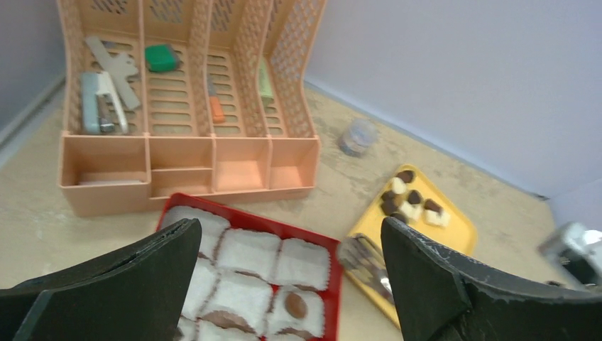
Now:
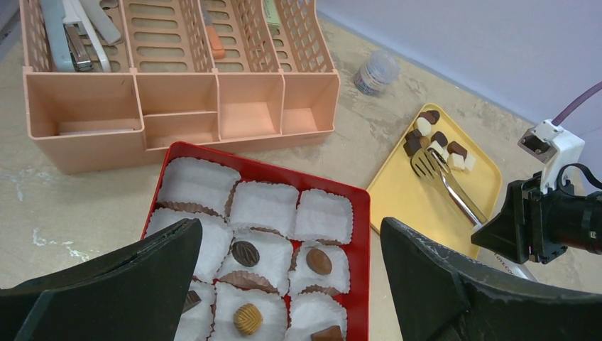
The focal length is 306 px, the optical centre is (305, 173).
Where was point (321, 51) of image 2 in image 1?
[305, 119]
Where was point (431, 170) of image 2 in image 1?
hidden
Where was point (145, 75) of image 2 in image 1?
[155, 138]
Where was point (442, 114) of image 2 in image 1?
[418, 174]
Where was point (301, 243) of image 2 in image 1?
[280, 287]
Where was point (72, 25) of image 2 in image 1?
[103, 96]
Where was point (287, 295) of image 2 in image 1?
[263, 336]
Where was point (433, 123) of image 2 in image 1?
[409, 182]
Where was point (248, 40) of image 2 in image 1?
[245, 108]
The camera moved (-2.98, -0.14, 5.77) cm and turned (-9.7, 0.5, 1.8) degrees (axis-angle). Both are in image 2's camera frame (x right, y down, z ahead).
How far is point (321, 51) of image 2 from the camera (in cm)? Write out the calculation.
Same point in image 1: (305, 119)
Lens distortion: small
Without the rotation = (305, 119) rotated by (9.7, -0.5, -1.8) degrees = (300, 63)
Parallax in x = 300 - 321 = -21 px
Pixels from centre = 300 - 305 = -5 px
Depth = (focal length * move right - pixels from centre * move ahead) / parallax = (306 * (-2.98) - (-5) * 5.77) / (-21) = (-911.88 - (-28.85)) / (-21) = -883.03 / (-21) = 42.0 cm
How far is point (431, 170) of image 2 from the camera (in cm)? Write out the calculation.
Same point in image 1: hidden, so can't triangulate
Estimated depth ≈ 52.5 cm
